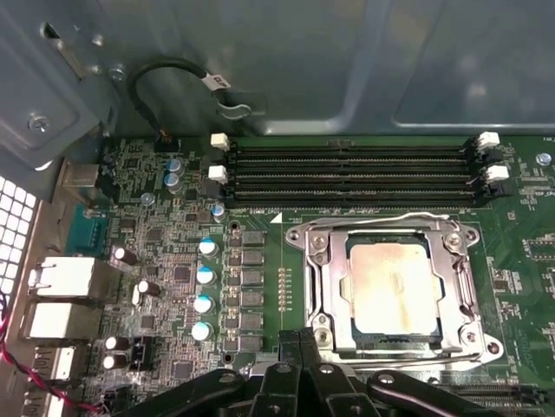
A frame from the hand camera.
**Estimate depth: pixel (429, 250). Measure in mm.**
About 173 mm from the camera.

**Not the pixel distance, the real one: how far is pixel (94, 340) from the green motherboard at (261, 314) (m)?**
Straight line: 0.081 m.

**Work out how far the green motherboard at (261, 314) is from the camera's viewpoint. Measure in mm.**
The green motherboard at (261, 314) sits about 167 mm away.

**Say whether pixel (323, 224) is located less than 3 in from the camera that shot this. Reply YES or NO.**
NO

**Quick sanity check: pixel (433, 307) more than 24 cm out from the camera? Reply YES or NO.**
NO

